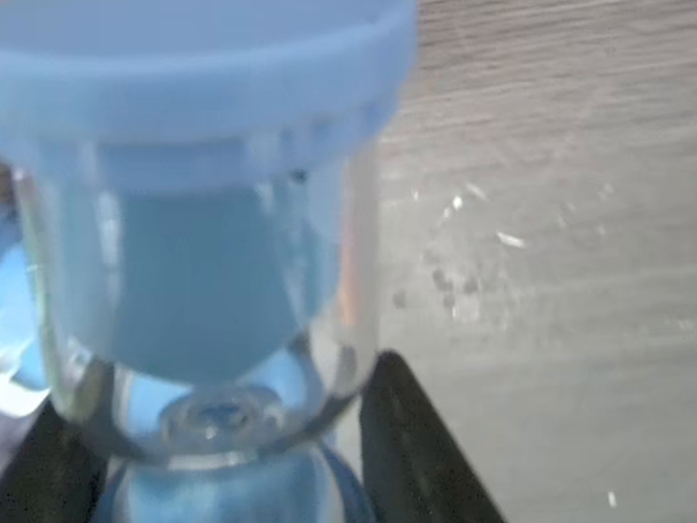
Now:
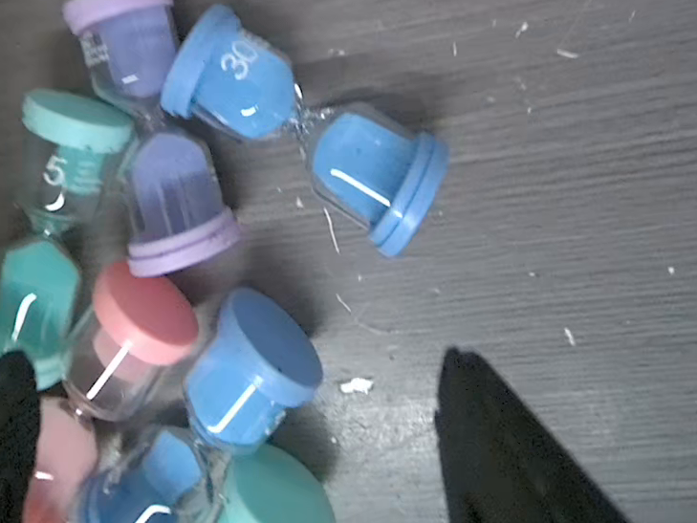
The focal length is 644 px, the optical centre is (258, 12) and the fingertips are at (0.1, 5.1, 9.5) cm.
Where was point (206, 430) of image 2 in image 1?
out of view
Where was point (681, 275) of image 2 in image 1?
[622, 505]
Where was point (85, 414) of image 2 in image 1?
out of view
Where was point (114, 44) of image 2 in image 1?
out of view
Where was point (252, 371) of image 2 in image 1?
out of view
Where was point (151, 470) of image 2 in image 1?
out of view
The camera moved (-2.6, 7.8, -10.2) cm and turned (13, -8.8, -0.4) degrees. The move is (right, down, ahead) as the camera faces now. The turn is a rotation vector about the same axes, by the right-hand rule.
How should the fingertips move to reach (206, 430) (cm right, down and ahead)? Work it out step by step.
In image 1: out of view, so can't triangulate
Depth ~ 23.9 cm
Right of the camera ~ -1.9 cm
Down from the camera ~ 14.5 cm
From the fingertips = (right, down, depth) - fingertips = (-1.9, 14.5, 23.9) - (0.1, 5.1, 9.5) = (-2.0, 9.4, 14.4) cm
Would the fingertips close on that exact spot? no
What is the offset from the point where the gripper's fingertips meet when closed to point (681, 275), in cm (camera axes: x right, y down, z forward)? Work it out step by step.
In image 1: (622, 505)
Lens distortion: small
Without the rotation = (622, 505) rotated by (-13, 8.8, 0.4) degrees = (889, 893)
Disparity in y = 893 - 275 = 618 px
Pixels from centre = 893 - 12 = 881 px
Depth = (focal length * move down - pixels from centre * move ahead) / disparity = (644 * 7.8 - 881 * (-10.2)) / 618 = (5023.2 - (-8986.2)) / 618 = 14009.4 / 618 = 22.7 cm
Right of the camera ~ 15.0 cm
Down from the camera ~ 8.7 cm
From the fingertips = (right, down, depth) - fingertips = (15.0, 8.7, 22.7) - (0.1, 5.1, 9.5) = (14.9, 3.6, 13.2) cm
Would the fingertips close on that exact spot? no
